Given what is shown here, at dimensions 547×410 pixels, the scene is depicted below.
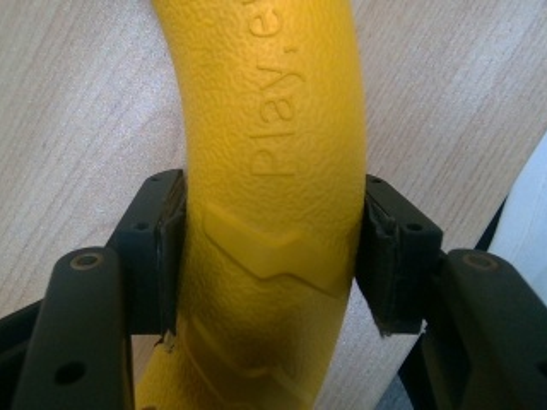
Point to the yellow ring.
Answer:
[274, 128]

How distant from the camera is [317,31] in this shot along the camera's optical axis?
2.61 inches

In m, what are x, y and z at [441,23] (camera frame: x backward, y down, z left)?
(-0.111, -0.053, -0.048)

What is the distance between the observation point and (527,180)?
0.399ft

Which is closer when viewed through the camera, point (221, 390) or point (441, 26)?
point (221, 390)

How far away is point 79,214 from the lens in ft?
0.349

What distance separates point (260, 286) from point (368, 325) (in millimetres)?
68

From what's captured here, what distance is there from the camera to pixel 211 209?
69mm

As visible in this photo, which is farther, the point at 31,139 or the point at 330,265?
the point at 31,139

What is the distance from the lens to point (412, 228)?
7.5 centimetres

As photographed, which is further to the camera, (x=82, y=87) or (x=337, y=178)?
(x=82, y=87)

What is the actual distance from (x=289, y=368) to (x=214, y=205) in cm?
3.4

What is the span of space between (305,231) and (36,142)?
0.280 feet

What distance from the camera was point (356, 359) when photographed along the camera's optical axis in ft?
0.405

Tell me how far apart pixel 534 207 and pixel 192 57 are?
11.5 centimetres

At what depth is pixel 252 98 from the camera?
6.6 cm

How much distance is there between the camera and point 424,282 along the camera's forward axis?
76 mm

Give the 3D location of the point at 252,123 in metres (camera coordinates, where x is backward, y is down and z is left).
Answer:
(-0.066, -0.014, 0.004)
